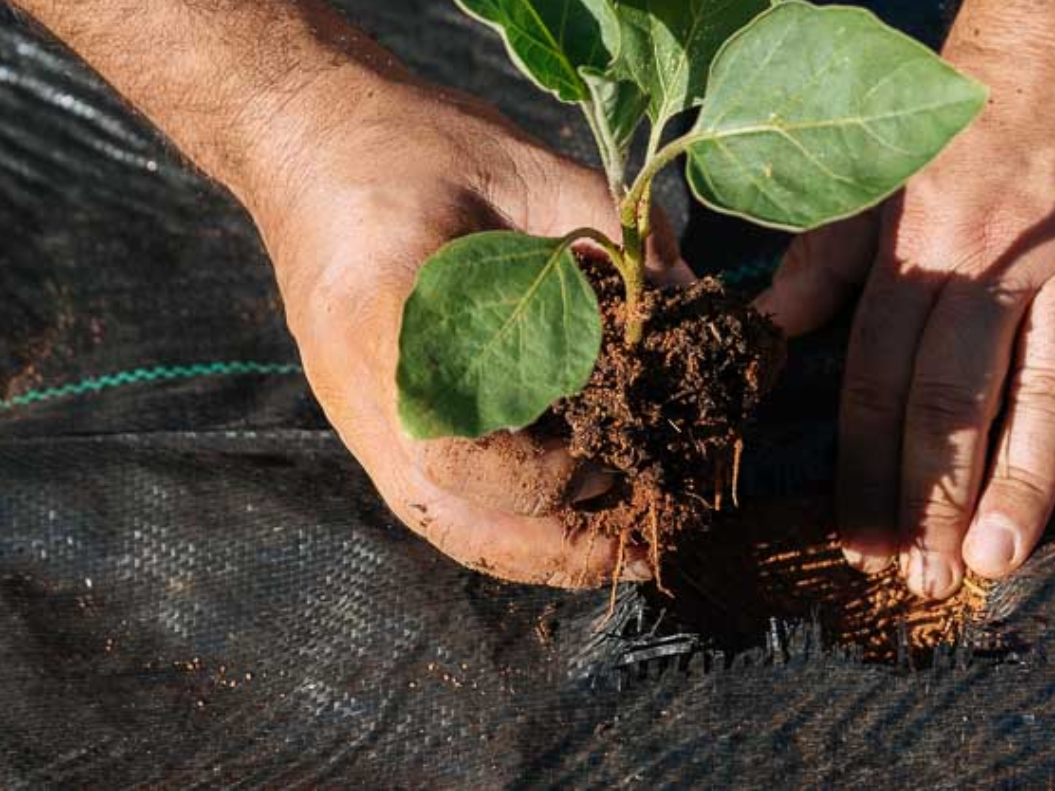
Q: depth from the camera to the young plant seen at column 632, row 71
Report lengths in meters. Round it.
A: 0.52 m.
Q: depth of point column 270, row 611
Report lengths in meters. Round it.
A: 0.66 m.
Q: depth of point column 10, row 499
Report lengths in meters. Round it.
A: 0.70 m.
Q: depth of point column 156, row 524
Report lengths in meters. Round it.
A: 0.68 m.
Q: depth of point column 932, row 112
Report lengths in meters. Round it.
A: 0.45 m.
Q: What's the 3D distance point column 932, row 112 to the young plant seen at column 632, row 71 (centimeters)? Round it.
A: 11 cm.
